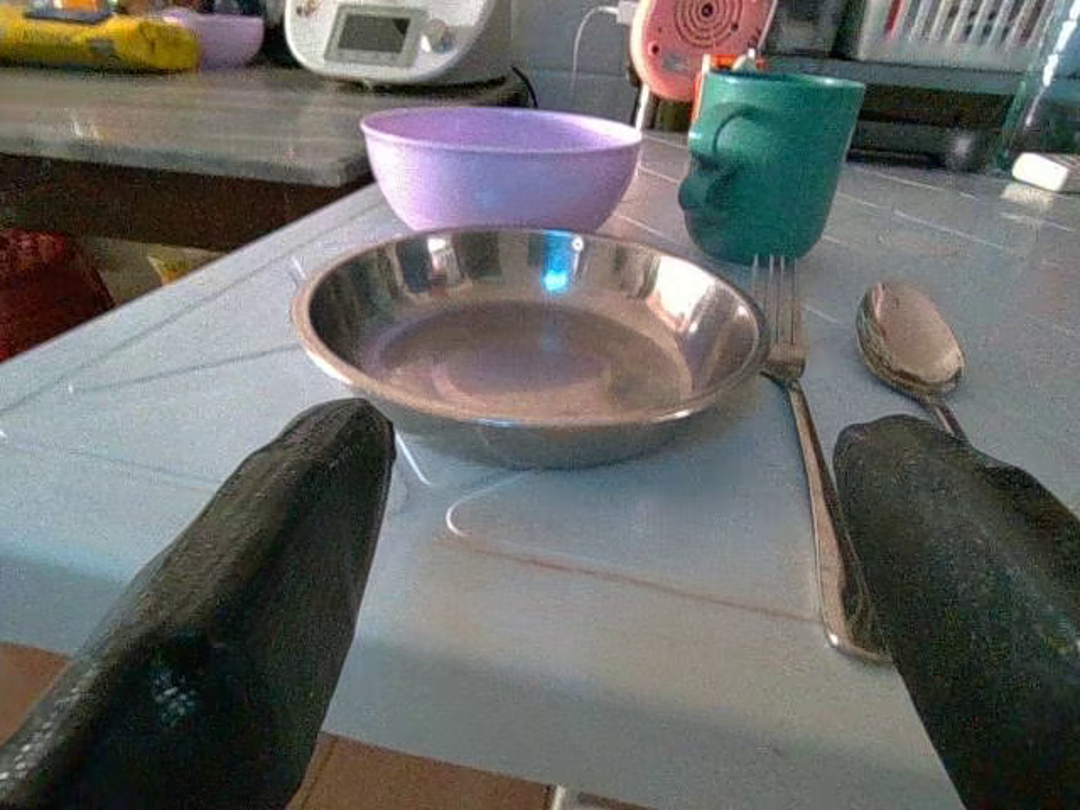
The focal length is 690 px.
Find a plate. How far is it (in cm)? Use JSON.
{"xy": [532, 340], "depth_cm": 26.8}
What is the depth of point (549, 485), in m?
0.194
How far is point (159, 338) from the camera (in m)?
0.260
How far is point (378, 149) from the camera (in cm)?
32.1
